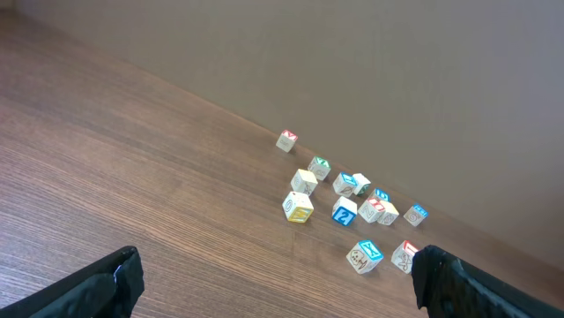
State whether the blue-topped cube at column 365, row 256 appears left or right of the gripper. That's right.
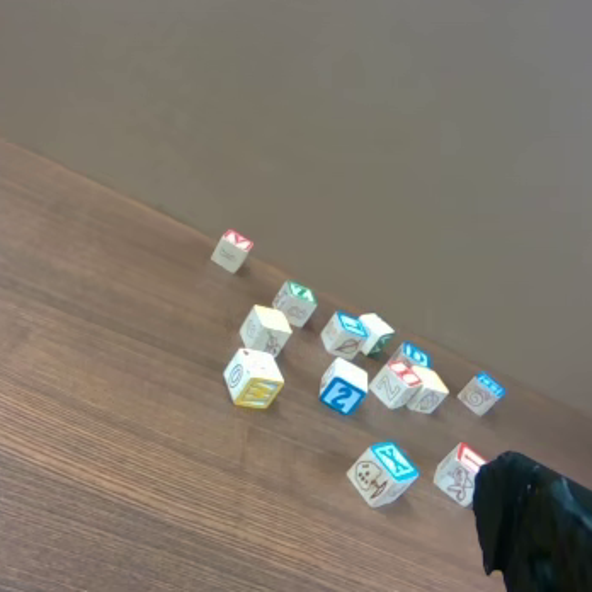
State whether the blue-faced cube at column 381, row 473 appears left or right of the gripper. That's right.
